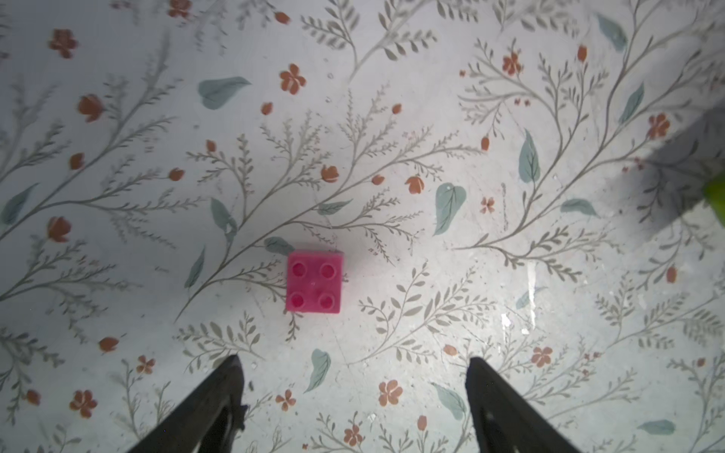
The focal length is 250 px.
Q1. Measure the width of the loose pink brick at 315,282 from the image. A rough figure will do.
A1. 3 centimeters

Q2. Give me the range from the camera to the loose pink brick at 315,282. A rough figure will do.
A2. 15 centimeters

